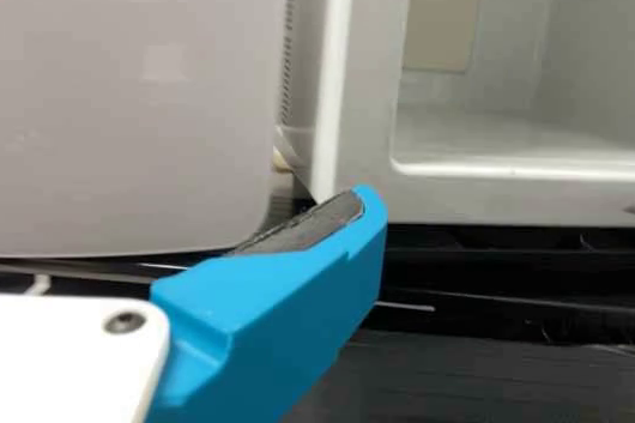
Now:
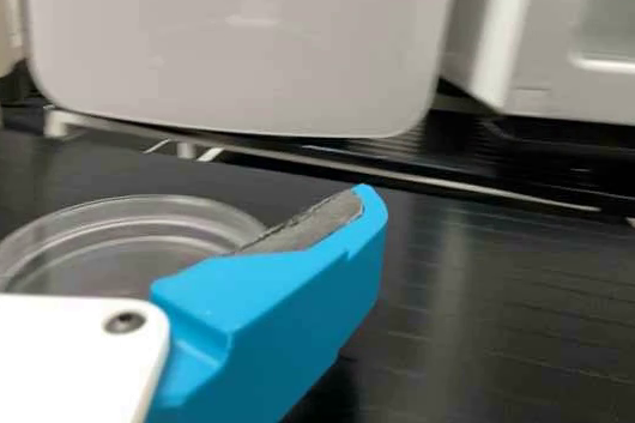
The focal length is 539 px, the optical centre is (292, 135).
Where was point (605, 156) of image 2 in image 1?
[436, 258]
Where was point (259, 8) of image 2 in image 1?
[78, 123]
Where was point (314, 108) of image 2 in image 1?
[149, 224]
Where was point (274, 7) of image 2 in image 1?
[96, 122]
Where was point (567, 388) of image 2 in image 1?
out of view
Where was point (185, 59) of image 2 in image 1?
out of view
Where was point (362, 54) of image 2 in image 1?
[195, 165]
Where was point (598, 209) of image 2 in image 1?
[438, 307]
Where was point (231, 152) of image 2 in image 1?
[61, 277]
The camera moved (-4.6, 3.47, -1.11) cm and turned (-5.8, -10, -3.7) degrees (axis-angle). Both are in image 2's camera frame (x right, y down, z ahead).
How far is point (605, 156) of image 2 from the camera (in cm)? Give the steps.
In image 1: (436, 258)
Lens distortion: small
With the camera's turn undone = (436, 258) rotated by (5.8, 10, 3.7) degrees = (532, 220)
Disparity in x = 532 - 605 = -73 px
Pixels from centre = 532 - 292 = 240 px
Depth = (focal length × move right - pixels from centre × move ahead) / disparity = (539 × (-4.6) - 240 × (-1.11)) / (-73) = (-2479.4 - (-266.4)) / (-73) = -2213 / (-73) = 30.3 cm
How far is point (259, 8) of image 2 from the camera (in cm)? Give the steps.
In image 1: (78, 123)
Lens distortion: small
With the camera's turn undone = (78, 123) rotated by (5.8, 10, 3.7) degrees = (182, 60)
Disparity in x = 182 - 259 = -77 px
Pixels from centre = 182 - 292 = -110 px
Depth = (focal length × move right - pixels from centre × move ahead) / disparity = (539 × (-4.6) - (-110) × (-1.11)) / (-77) = (-2479.4 - 122.1) / (-77) = -2601.5 / (-77) = 33.8 cm
